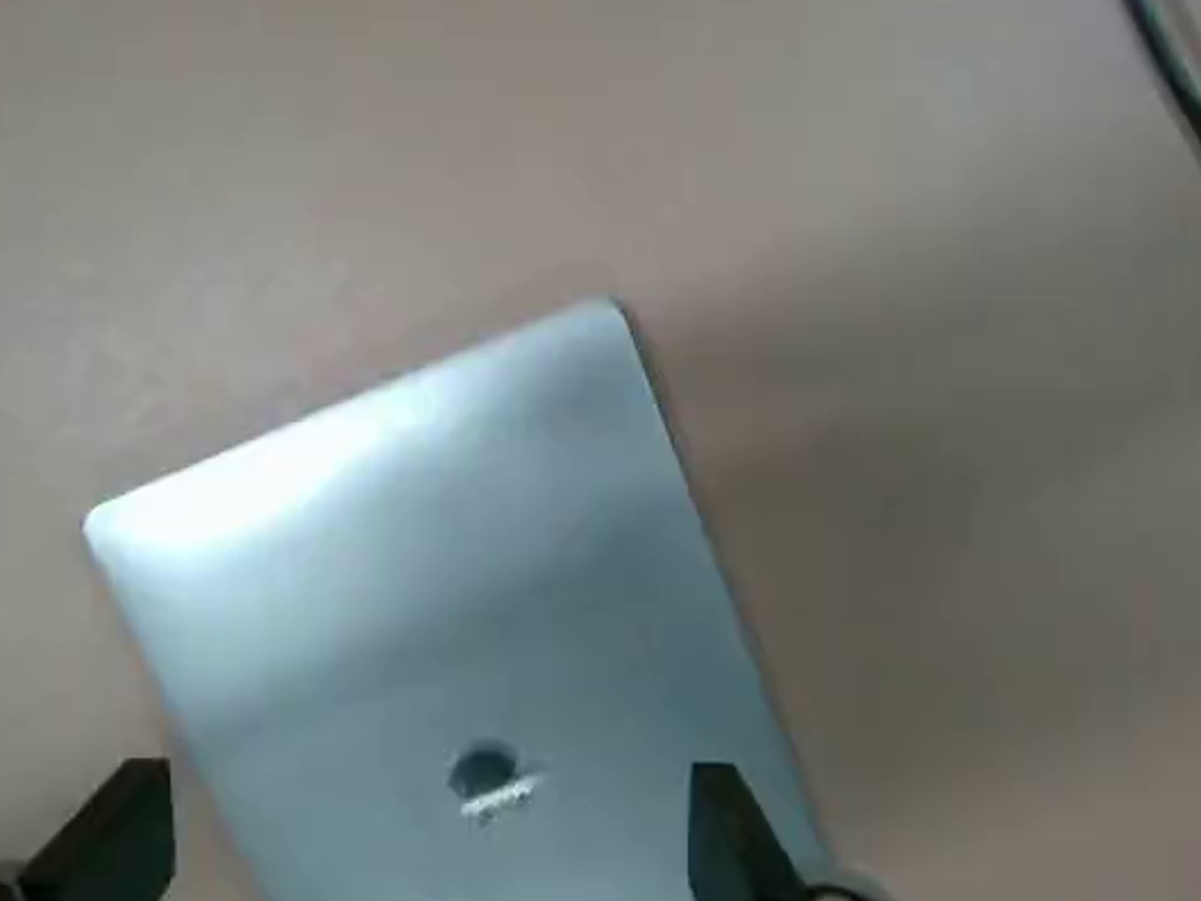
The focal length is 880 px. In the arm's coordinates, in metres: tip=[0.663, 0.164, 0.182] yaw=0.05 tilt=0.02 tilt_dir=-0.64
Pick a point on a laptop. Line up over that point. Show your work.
Laptop: at (437, 625)
Spot straight below the gripper: (461, 559)
Offset right in the image ~ -0.010 m
Offset up in the image ~ -0.026 m
Image right, in the arm's axes = (cos(yaw), sin(yaw)) = (cos(0.05), sin(0.05)) = (0.999, 0.050)
Image up, in the arm's axes = (-sin(yaw), cos(yaw)) = (-0.050, 0.999)
Move = offset right * image right + offset up * image up = -0.010 * (0.999, 0.050) + (-0.026) * (-0.050, 0.999) = (-0.009, -0.026) m
New position = tip + move = (0.663, 0.164) + (-0.009, -0.026) = (0.654, 0.138) m
Distance to move = sqrt((-0.009)**2 + (-0.026)**2) = 0.028 m
Lined up before the move (within 0.02 m)? 0.028 >= 0.02, so no
